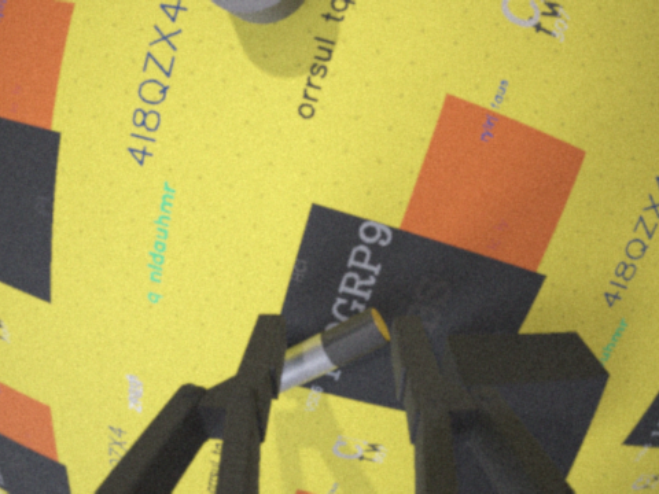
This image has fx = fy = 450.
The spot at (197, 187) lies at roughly 15.0 centimeters from the camera.
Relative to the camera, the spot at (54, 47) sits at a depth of 13.3 centimeters.
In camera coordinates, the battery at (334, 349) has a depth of 15.5 centimeters.
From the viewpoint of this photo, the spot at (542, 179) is 14.4 centimeters away.
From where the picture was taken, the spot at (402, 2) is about 12.6 centimeters away.
